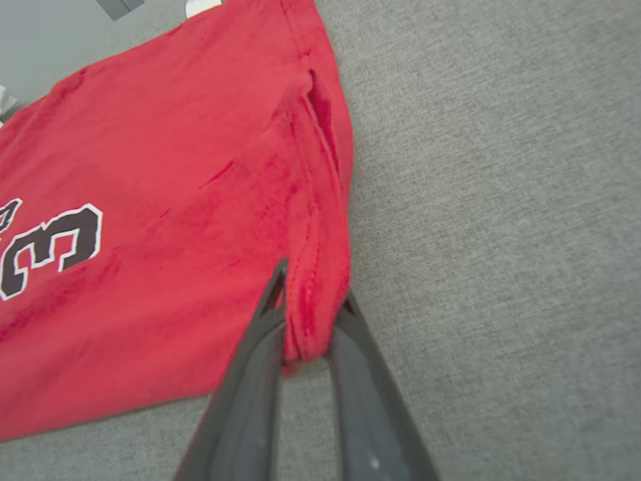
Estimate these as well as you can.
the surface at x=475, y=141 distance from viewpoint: 13 centimetres
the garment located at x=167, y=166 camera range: 16 centimetres
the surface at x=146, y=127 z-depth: 18 centimetres
